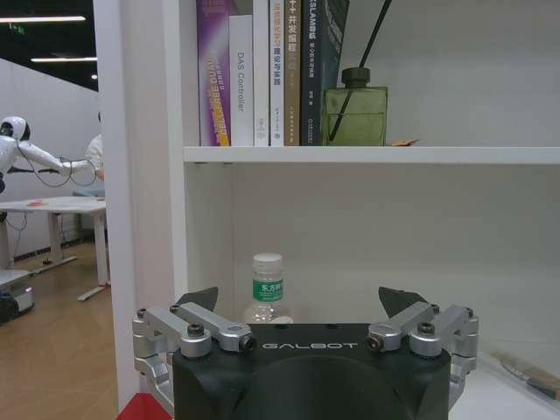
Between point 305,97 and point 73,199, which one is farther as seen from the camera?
point 73,199

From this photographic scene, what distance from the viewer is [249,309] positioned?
0.462 metres

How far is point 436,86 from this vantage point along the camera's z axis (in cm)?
59.6

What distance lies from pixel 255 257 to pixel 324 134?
0.678 feet

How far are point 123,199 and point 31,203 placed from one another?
10.281 ft

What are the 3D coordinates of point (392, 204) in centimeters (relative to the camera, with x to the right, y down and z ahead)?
(20.4, -1.9, 63.3)

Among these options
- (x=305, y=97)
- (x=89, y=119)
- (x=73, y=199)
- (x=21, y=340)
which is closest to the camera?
(x=305, y=97)

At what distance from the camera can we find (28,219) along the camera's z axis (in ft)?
12.217

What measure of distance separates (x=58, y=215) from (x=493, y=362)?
13.682 ft

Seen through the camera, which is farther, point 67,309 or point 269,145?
point 67,309

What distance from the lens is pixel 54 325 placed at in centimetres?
232.0

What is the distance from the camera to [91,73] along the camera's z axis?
5090mm

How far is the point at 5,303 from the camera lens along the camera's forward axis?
91.02 inches

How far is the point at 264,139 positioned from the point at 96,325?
237.1 centimetres

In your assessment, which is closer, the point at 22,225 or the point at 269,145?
the point at 269,145

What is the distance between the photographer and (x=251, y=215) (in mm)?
662

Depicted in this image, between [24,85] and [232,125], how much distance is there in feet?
14.392

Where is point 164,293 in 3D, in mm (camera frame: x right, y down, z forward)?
(-243, 164, 718)

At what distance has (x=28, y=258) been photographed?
3752 millimetres

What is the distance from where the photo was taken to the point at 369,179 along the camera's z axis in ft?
2.070

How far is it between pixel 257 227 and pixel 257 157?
0.284 m

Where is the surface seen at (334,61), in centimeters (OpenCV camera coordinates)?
(8.7, -25.0, 56.0)

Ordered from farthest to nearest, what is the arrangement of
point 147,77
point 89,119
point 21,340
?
point 89,119 > point 21,340 > point 147,77
